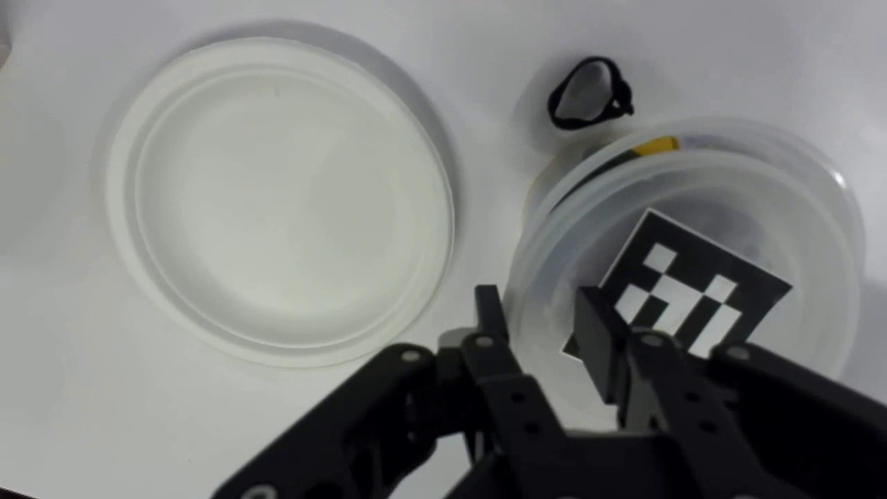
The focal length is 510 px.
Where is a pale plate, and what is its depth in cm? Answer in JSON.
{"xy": [278, 201], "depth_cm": 22.6}
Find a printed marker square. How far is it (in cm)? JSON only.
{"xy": [675, 298], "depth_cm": 17.0}
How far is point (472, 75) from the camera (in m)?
0.212
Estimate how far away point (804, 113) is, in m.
0.221
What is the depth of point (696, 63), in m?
0.212
